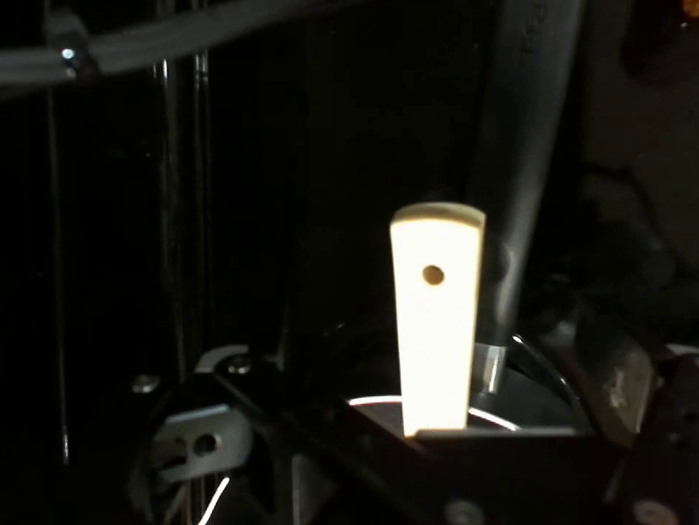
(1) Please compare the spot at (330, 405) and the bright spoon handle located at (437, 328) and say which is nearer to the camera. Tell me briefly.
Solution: Closer: the spot at (330, 405)
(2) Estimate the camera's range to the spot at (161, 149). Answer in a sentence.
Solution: I'd say 32.5 cm.
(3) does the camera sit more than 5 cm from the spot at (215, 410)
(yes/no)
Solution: Yes.
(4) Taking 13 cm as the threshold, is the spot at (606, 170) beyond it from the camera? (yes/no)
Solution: Yes.
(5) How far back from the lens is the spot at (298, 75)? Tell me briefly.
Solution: 32.1 cm.
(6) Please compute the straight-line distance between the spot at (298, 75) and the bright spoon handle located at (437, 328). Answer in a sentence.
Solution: It comes to 20.8 cm.
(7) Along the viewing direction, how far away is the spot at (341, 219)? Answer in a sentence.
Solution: It's about 32.2 cm away.
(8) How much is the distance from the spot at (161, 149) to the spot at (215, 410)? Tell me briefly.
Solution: About 25.2 cm.
